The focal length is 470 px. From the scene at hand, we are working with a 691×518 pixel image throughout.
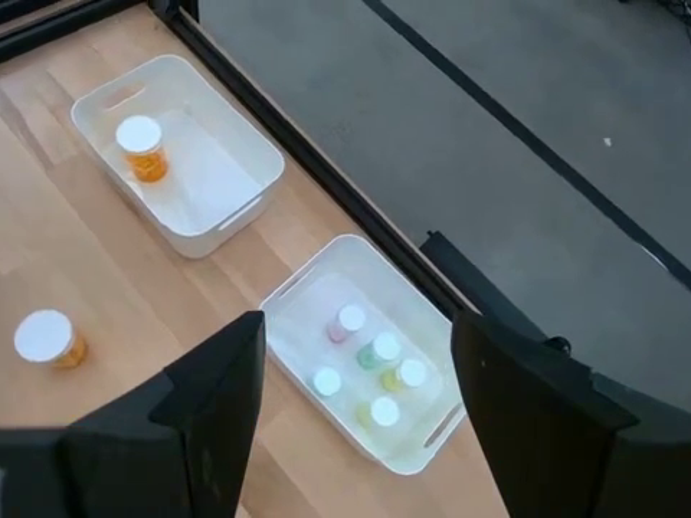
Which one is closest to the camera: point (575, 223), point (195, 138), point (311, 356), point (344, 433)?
point (344, 433)

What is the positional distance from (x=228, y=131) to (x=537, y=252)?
4.602 feet

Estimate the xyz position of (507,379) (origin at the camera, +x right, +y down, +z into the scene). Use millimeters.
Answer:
(26, 19, 76)

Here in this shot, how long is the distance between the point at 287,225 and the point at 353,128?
4.075ft

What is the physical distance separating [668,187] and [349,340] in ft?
6.446

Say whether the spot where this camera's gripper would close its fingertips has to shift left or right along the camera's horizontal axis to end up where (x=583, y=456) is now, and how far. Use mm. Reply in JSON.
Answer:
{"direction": "right", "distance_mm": 29}

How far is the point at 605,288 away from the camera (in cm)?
167.2

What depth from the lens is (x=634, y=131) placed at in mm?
2042

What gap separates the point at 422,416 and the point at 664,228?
1.791 metres

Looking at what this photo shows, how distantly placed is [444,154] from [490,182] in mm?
195

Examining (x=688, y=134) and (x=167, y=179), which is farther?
(x=688, y=134)

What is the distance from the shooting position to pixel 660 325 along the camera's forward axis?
1.663 metres

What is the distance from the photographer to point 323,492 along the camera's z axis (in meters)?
0.443

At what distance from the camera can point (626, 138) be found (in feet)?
6.593

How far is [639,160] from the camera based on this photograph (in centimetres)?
197.4

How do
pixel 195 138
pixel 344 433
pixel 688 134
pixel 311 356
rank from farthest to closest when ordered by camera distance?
pixel 688 134, pixel 195 138, pixel 311 356, pixel 344 433

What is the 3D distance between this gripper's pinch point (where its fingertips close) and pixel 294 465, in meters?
0.384

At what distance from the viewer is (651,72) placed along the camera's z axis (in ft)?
7.333

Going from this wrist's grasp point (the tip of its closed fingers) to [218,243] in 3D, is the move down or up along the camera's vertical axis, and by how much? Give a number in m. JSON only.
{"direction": "up", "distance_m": 0.035}

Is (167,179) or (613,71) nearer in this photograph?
(167,179)

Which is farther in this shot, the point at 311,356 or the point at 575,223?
the point at 575,223

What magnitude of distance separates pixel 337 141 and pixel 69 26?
1.147 meters

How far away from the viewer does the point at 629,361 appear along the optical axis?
5.172ft

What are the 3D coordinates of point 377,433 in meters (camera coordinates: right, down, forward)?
(0.031, 0.175, 0.469)

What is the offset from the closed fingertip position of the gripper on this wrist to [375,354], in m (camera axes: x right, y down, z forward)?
(0.026, 0.073, 0.338)

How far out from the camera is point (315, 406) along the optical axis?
1.519 feet

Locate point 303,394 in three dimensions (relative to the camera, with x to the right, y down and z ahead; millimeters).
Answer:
(-44, 139, 473)
